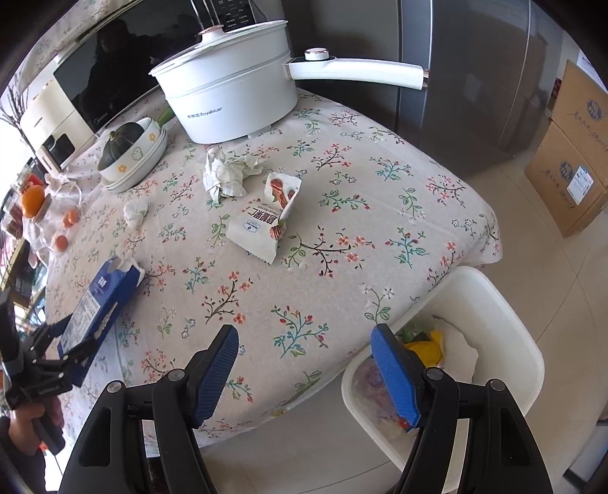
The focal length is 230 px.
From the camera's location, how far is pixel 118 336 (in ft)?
0.72

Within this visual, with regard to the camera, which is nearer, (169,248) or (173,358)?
(173,358)

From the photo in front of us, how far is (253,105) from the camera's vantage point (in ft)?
0.91

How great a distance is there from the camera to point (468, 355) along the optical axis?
0.28 metres

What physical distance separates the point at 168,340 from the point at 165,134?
392mm

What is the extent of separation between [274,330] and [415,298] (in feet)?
0.42

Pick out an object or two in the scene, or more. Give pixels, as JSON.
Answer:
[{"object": "white plastic bin", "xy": [505, 334]}]

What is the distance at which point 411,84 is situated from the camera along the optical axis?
0.748 feet

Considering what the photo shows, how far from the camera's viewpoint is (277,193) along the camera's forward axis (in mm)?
243

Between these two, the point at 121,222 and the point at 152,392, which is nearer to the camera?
the point at 152,392

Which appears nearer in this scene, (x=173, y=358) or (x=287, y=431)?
(x=173, y=358)

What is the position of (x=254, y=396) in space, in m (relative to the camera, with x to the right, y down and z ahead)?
(-0.044, 0.109, 0.173)

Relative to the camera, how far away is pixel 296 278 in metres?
0.21

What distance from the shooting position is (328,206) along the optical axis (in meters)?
0.24

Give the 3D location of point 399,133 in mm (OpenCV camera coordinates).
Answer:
(200, -284, 411)

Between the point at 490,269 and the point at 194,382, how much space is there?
663 millimetres

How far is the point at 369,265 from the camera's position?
20.7cm

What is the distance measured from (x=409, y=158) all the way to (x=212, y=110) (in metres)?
0.28
